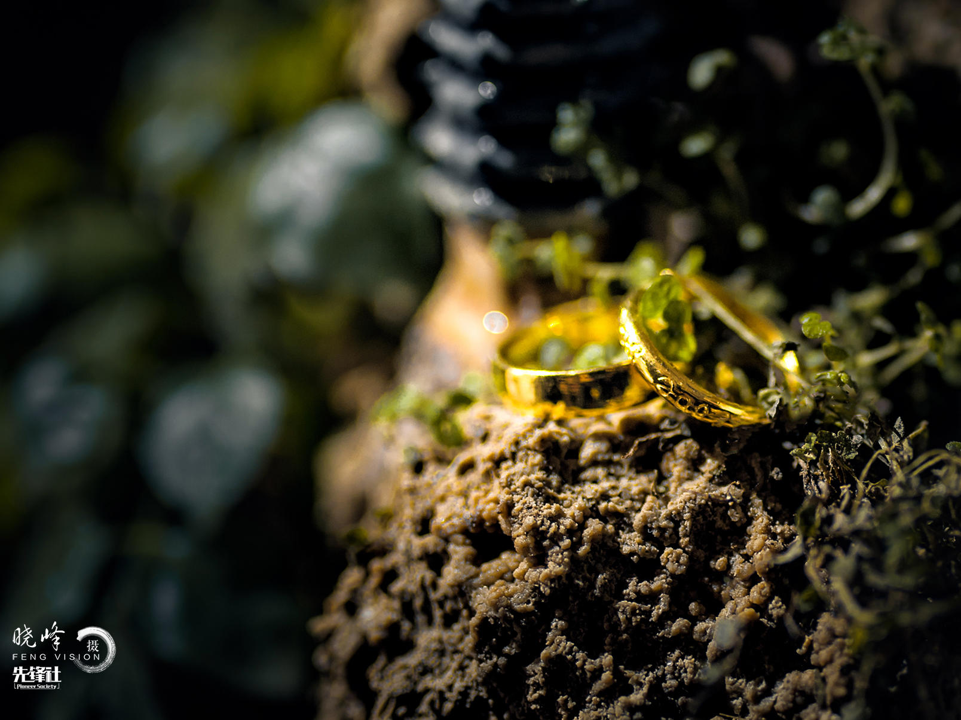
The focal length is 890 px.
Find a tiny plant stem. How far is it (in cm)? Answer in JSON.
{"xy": [887, 156], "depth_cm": 10.5}
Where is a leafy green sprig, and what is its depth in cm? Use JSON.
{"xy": [431, 408], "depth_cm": 10.4}
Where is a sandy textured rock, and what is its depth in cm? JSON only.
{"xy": [582, 580], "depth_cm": 8.9}
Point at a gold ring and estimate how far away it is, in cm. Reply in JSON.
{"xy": [683, 384], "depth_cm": 8.9}
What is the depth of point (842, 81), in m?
0.11
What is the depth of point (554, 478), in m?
0.09
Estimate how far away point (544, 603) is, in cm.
8.9
